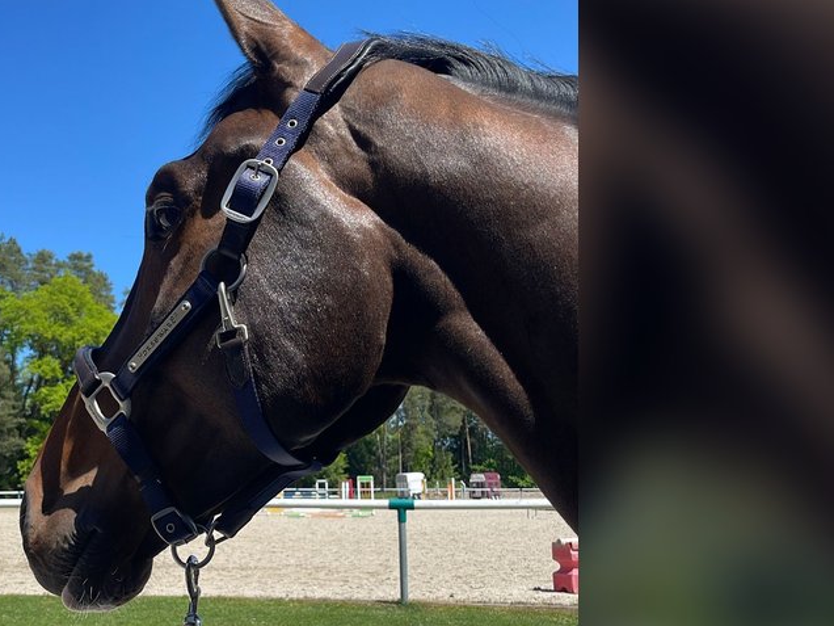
Prompt: please estimate depth for the halter at x=228, y=333
Report lengths in feet.
Response: 4.7

Prompt: For my lab report, what is the width of the halter at x=228, y=333? Report lengths in feet.
Response: 1.0

Prompt: What's the end-to-end length of the halter at x=228, y=333? Report lengths in feet.
Response: 2.0

Prompt: Tell me the distance between the camera and the horse at x=324, y=292. Report lengths in feet.
Response: 4.6

Prompt: Determine the distance from the halter at x=228, y=333 to the horse at x=324, y=292. Report lengths in feet.
Response: 0.4

